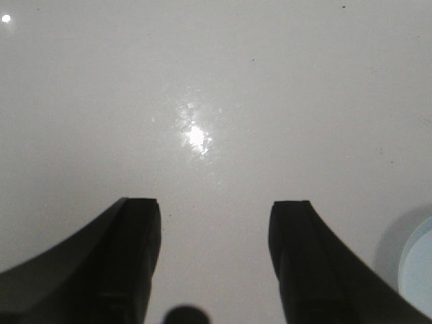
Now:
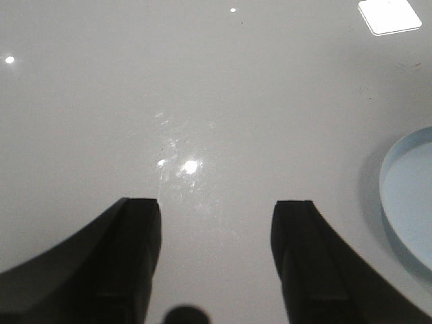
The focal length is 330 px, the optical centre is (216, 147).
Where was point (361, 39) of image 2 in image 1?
[382, 83]
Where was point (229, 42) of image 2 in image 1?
[237, 82]
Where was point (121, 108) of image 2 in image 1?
[123, 164]
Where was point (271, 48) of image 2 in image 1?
[283, 92]
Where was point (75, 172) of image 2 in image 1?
hidden
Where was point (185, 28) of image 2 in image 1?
[189, 64]
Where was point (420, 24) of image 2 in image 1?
out of view
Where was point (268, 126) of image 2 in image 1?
[279, 192]
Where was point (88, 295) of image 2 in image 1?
on the gripper
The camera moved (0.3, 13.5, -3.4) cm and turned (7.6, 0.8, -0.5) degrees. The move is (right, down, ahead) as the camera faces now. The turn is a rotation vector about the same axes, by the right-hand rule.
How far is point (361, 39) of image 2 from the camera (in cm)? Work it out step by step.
Match in image 1: (382, 83)
Lens distortion: small
Corrected for the turn = (382, 83) rotated by (-7.6, -0.8, 0.5) degrees = (374, 129)
Disparity in y = 129 − 39 = 90 px
Pixels from centre = 129 − 147 = -18 px
Depth = (focal length × move down − pixels from centre × move ahead) ÷ disparity = (330 × 13.5 − (-18) × (-3.4)) ÷ 90 = (4455 − 61.2) ÷ 90 = 4393.8 ÷ 90 = 48.8 cm
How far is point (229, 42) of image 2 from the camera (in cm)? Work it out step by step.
Match in image 1: (237, 82)
Lens distortion: small
Corrected for the turn = (237, 82) rotated by (-7.6, -0.8, 0.5) degrees = (232, 127)
Disparity in y = 127 − 42 = 85 px
Pixels from centre = 127 − 147 = -20 px
Depth = (focal length × move down − pixels from centre × move ahead) ÷ disparity = (330 × 13.5 − (-20) × (-3.4)) ÷ 85 = (4455 − 68) ÷ 85 = 4387 ÷ 85 = 51.6 cm
